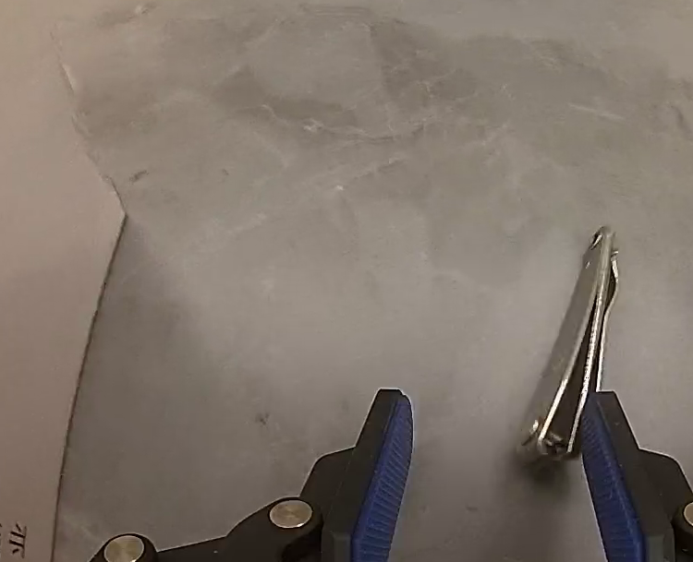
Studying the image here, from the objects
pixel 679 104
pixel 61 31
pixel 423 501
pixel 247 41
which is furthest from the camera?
pixel 61 31

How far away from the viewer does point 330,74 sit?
0.706ft

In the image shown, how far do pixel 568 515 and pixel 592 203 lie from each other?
101mm

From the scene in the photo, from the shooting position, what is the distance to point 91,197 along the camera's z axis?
0.154m

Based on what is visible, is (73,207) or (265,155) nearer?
(73,207)

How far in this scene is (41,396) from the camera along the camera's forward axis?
0.126m

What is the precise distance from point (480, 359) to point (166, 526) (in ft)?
0.301

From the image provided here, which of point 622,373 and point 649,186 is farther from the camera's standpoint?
point 649,186

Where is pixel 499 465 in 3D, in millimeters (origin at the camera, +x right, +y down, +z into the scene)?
(35, 45, 128)

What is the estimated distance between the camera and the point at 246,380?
0.146m

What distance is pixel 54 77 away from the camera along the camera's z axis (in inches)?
4.98

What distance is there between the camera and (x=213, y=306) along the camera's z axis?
0.160 metres

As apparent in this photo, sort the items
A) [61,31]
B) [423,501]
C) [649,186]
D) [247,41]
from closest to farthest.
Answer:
[423,501]
[649,186]
[247,41]
[61,31]

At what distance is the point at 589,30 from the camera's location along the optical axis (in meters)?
0.228

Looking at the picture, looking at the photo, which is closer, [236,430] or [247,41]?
[236,430]

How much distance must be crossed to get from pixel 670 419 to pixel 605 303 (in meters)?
0.038

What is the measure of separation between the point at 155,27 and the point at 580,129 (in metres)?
0.205

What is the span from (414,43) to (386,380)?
0.495 feet

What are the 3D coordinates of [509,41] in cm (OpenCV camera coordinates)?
(6.7, -10.5, 22.3)

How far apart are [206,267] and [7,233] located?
0.065 m

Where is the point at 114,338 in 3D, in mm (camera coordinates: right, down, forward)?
(-69, 17, 157)

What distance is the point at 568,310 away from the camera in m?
0.149

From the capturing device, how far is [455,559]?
0.117 metres
